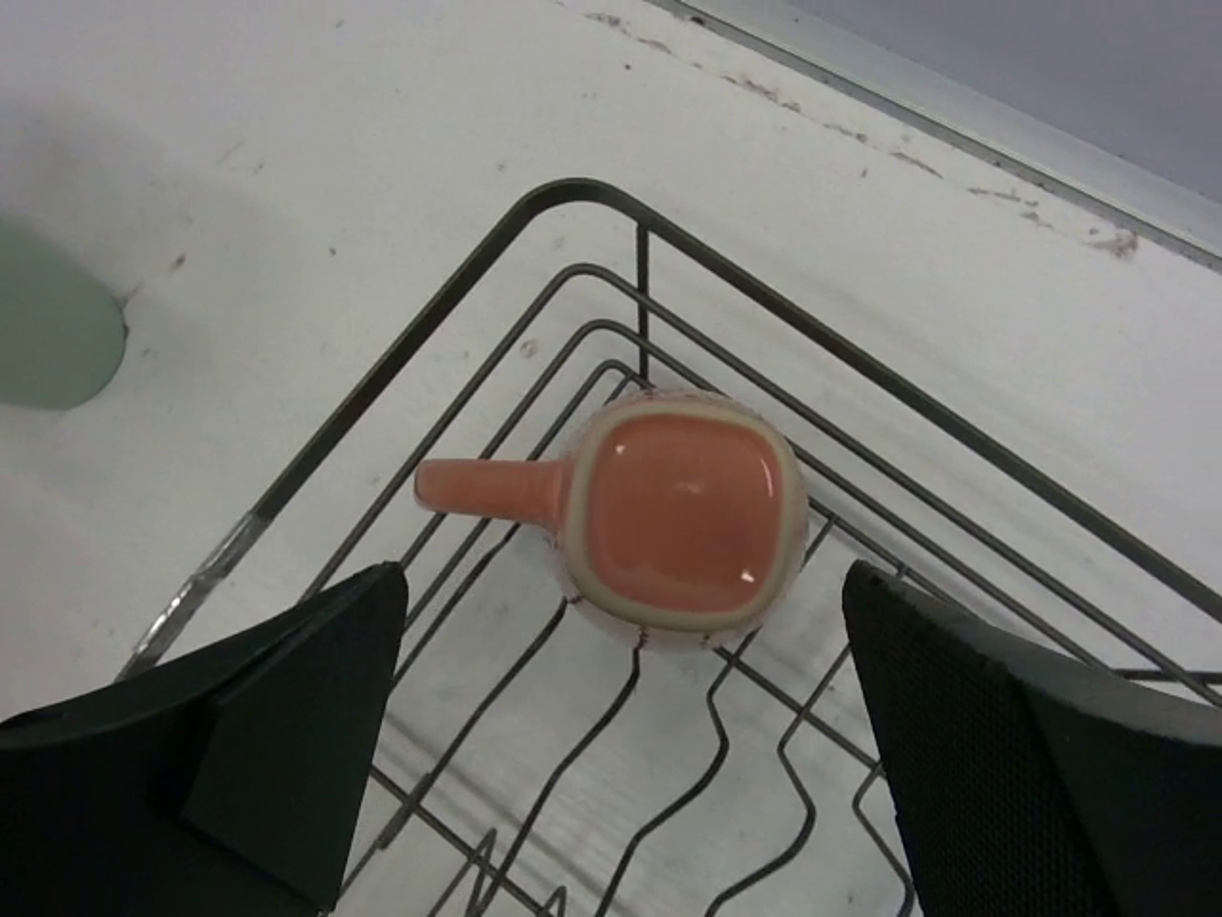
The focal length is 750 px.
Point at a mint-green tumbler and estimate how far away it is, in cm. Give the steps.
Position in the image: (48, 341)
Endpoints: (67, 253), (67, 409)
Apparent span = 409 − 253 = 156 px
Actual span ≈ 6.4 cm
Depth = focal length × actual span ÷ apparent span = 750 × 6.4 ÷ 156 = 30.8 cm
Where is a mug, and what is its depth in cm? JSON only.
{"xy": [676, 516], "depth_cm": 16.3}
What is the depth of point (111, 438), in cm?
31.7
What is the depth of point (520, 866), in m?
0.28
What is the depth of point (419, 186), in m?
0.32
